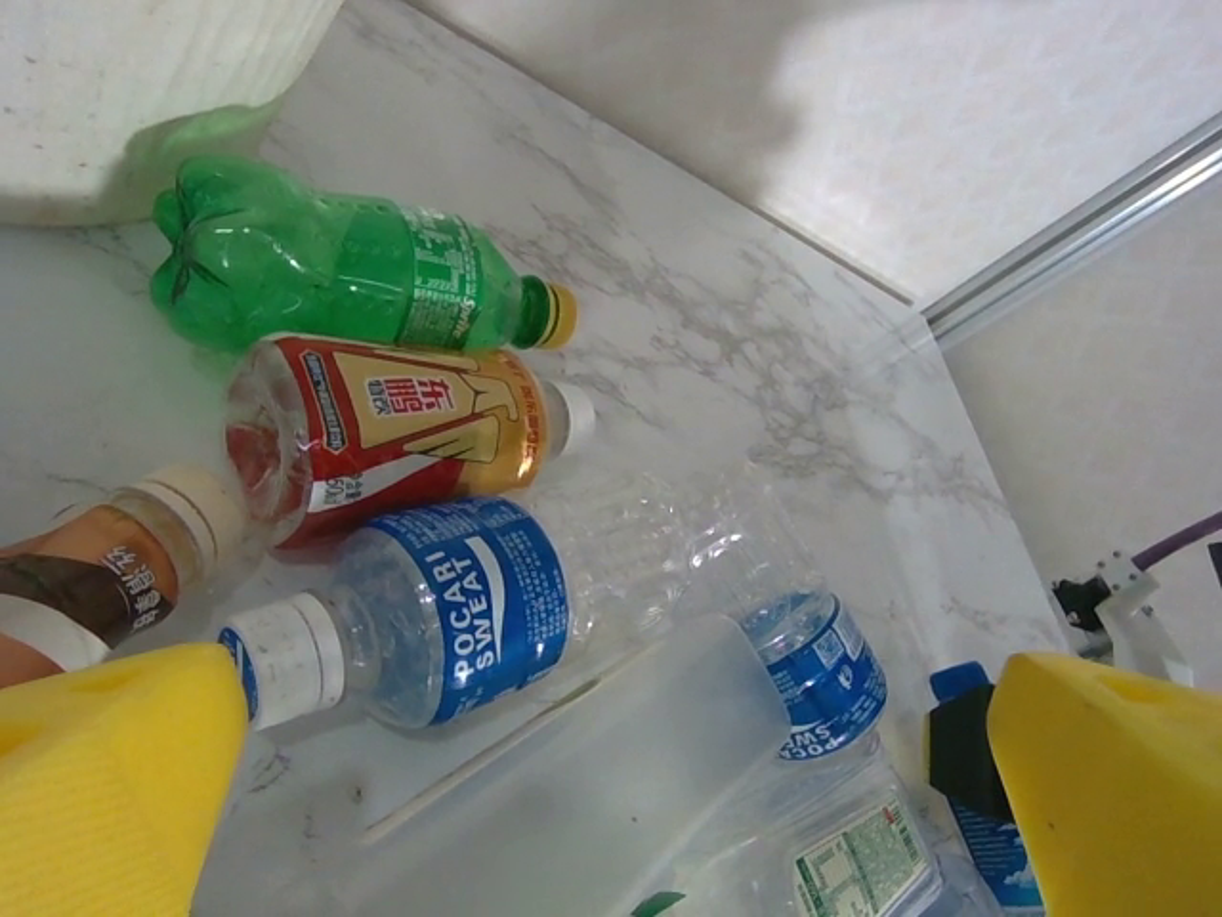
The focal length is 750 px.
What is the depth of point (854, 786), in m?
0.285
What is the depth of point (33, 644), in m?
0.153
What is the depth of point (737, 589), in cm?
29.9
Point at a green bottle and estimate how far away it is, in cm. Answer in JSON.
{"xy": [273, 256], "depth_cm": 22.7}
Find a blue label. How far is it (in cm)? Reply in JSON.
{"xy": [485, 558], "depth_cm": 21.2}
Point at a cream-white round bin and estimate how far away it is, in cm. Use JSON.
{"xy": [117, 86], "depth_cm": 19.9}
